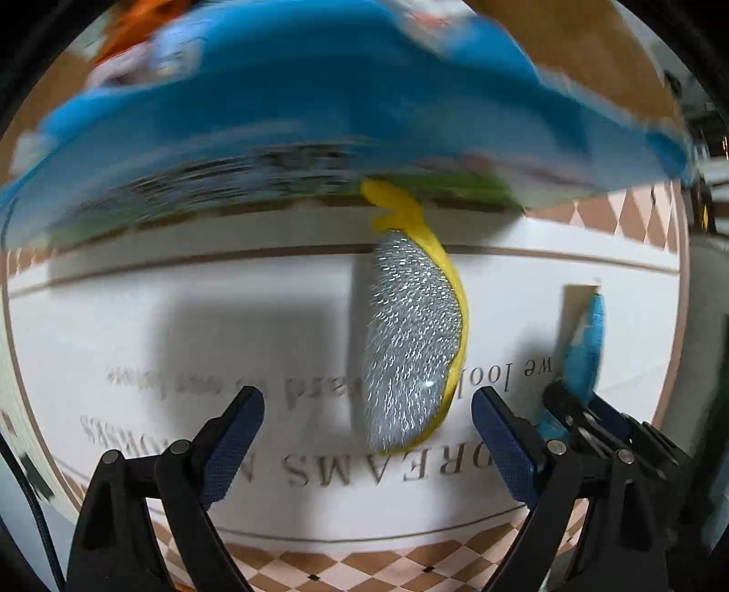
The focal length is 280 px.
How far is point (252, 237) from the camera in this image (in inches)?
4.87

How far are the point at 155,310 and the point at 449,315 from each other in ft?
0.500

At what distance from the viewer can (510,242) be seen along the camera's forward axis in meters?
0.134

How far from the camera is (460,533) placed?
167 mm

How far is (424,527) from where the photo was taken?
0.526 ft

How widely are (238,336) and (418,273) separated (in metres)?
0.092

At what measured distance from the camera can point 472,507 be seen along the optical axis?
161 millimetres

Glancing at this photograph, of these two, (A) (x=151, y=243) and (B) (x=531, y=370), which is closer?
(A) (x=151, y=243)

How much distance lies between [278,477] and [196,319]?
0.345 feet

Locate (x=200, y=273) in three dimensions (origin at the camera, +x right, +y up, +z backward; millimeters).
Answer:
(-83, 18, -124)

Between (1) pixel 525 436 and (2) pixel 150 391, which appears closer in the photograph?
(1) pixel 525 436

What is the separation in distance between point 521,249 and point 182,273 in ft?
0.595

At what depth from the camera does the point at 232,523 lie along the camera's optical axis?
0.492 feet

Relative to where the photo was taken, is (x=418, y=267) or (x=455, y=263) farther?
(x=455, y=263)

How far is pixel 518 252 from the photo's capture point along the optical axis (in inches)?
5.31

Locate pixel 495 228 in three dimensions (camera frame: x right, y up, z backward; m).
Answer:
(0.068, 0.042, -0.132)

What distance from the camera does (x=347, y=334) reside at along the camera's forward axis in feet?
0.440

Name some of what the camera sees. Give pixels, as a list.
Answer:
- cardboard box (592, 46)
